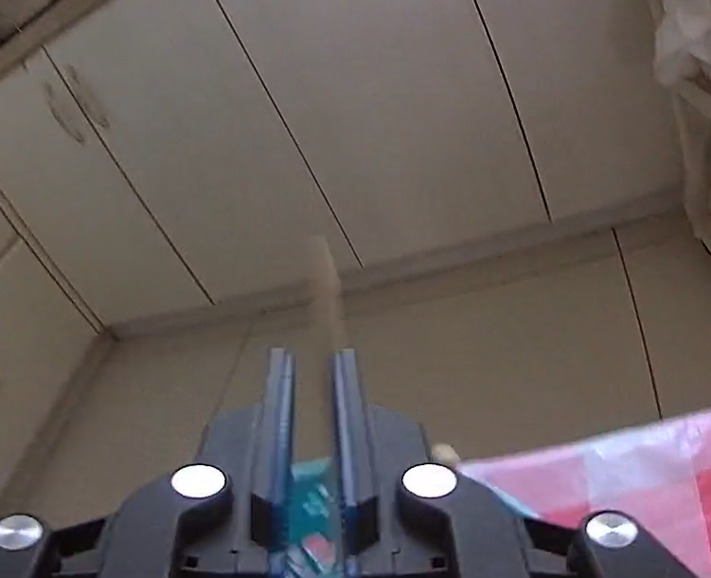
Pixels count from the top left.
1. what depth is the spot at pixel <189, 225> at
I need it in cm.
Roughly 114.7 centimetres
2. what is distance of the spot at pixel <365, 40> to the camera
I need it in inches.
Roughly 32.9 inches
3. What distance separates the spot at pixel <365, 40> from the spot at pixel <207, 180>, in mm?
Roughly 416 millimetres
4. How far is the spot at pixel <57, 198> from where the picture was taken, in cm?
Roughly 115.3 centimetres
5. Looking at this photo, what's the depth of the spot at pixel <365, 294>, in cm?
Roughly 120.4 centimetres
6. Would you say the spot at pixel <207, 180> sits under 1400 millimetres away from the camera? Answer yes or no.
Yes
